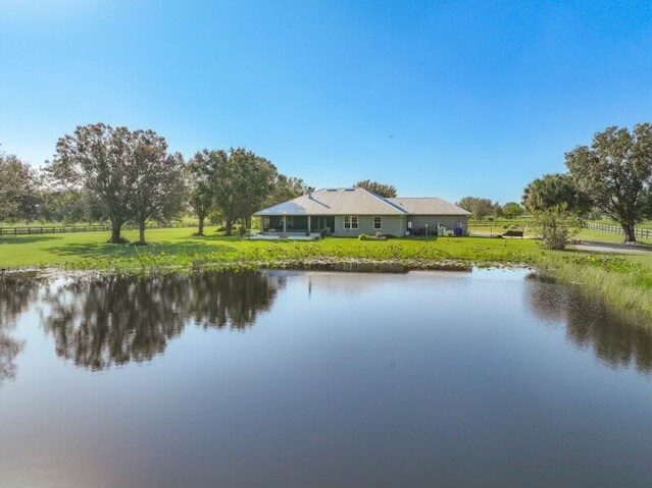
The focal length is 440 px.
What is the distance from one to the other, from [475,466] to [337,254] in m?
24.6

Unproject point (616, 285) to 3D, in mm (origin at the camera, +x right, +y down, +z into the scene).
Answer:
(11895, 1710, 17971)

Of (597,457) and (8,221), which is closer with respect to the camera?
(597,457)

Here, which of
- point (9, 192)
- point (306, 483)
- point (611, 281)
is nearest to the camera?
point (306, 483)

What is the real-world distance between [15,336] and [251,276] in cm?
1152

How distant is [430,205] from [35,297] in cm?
4049

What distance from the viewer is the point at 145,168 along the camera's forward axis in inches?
1481

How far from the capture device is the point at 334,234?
45999 millimetres

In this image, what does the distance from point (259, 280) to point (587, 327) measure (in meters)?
13.8

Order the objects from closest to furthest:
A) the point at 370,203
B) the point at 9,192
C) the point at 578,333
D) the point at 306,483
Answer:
the point at 306,483 → the point at 578,333 → the point at 9,192 → the point at 370,203

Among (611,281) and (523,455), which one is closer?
(523,455)

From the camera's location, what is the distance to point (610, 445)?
664cm

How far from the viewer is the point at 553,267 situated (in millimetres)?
24923

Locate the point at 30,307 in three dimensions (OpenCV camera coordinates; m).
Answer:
(-10.50, 2.24, 15.61)

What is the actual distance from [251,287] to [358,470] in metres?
14.2

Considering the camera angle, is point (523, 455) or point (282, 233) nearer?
point (523, 455)

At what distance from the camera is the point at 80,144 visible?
120 feet

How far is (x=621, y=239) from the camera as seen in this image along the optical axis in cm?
4500

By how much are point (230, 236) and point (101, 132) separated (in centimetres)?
1653

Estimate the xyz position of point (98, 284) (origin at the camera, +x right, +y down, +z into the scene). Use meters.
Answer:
(-10.29, 1.84, 19.89)

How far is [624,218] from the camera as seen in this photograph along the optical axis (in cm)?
4153

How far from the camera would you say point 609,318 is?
1418 cm

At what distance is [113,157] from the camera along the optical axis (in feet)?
123
